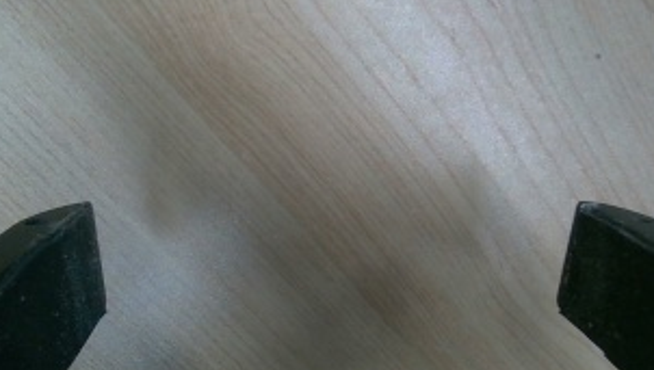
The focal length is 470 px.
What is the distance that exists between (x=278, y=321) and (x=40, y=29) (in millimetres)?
86

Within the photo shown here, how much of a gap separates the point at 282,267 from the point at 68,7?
0.245 ft

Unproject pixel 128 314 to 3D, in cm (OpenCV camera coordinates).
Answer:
(-5.0, 3.3, 11.4)

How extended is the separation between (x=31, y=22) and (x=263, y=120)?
0.054 meters

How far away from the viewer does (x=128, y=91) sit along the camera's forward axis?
0.103 m

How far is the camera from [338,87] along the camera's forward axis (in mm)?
106

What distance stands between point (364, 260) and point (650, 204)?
71mm

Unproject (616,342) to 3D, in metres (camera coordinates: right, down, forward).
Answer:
(0.047, 0.026, 0.078)

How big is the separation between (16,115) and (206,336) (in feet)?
0.224

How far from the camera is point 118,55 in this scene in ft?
0.333

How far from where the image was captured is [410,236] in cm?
11.5

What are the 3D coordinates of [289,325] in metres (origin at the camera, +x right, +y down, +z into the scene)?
(-0.010, 0.036, 0.118)

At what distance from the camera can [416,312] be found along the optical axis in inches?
4.72

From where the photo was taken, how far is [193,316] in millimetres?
115

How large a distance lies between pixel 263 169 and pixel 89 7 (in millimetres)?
51

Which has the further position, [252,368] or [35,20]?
[252,368]

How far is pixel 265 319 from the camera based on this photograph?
0.117 m

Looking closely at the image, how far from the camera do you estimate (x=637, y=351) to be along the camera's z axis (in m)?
0.073

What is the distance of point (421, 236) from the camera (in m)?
0.116
